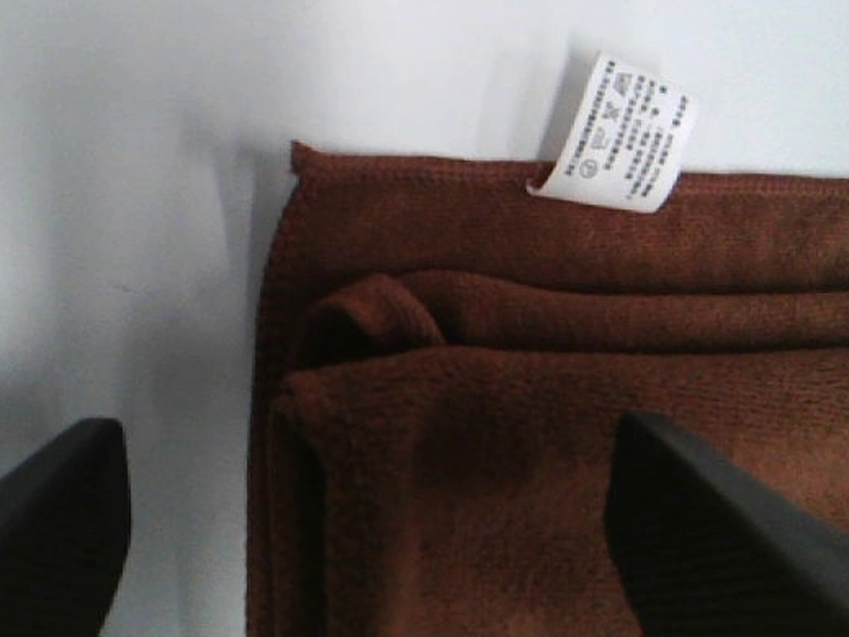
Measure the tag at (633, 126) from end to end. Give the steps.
Actual span: about 2.8 cm
Endpoints: (590, 204), (660, 78)
Span in the image = sqrt((660 - 590)^2 + (204 - 78)^2) = 144 px
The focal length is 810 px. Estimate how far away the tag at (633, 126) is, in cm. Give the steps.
Depth = focal length * actual span / span in the image = 810 * 2.8 / 144 = 15.8 cm
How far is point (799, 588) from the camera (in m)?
0.075
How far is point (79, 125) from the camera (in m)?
0.135
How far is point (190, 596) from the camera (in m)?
0.144
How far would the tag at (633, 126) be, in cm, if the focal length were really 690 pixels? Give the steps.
Depth = focal length * actual span / span in the image = 690 * 2.8 / 144 = 13.4 cm
